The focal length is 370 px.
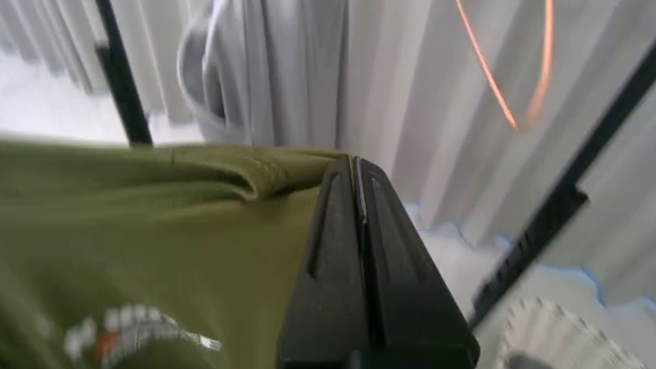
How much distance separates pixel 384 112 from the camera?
3.957 feet

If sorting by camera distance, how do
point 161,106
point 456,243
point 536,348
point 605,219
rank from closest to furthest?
point 536,348, point 605,219, point 456,243, point 161,106

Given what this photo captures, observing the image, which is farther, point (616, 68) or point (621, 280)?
point (621, 280)

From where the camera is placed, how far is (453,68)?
3.304 feet

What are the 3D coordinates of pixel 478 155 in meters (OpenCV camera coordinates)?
(0.440, -0.084, 1.083)

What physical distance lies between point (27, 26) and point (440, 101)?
6.600 feet

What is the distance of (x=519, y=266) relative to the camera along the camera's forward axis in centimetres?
52.9

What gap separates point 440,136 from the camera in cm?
116.2

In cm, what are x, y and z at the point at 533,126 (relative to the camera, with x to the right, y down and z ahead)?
(53.0, -15.1, 95.4)

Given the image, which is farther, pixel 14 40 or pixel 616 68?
pixel 14 40

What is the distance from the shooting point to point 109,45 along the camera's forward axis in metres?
0.610

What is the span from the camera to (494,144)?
3.431 ft

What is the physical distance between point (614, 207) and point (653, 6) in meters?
0.533

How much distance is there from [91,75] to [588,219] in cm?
214.2

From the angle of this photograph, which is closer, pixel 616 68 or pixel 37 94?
pixel 616 68

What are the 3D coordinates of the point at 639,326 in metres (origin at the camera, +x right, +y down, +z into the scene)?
(0.951, 0.434, 1.131)

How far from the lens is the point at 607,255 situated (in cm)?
113.1

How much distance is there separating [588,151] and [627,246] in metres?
0.910

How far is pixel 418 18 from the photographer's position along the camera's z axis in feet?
3.149

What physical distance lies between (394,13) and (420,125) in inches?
13.58

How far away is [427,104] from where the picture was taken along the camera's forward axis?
110.9 centimetres

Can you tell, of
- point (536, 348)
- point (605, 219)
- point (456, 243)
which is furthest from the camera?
point (456, 243)

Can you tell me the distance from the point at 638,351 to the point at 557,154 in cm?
63.6
